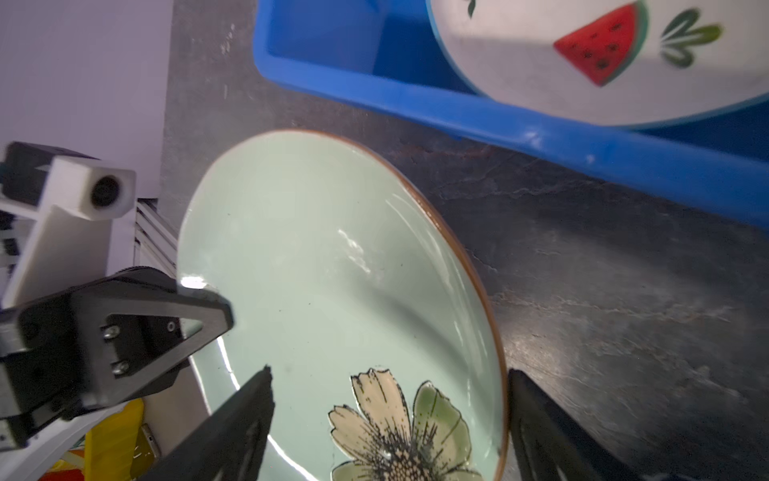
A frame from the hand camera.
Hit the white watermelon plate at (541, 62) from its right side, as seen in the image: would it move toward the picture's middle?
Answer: Yes.
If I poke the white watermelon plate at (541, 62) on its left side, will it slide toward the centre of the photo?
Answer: No.
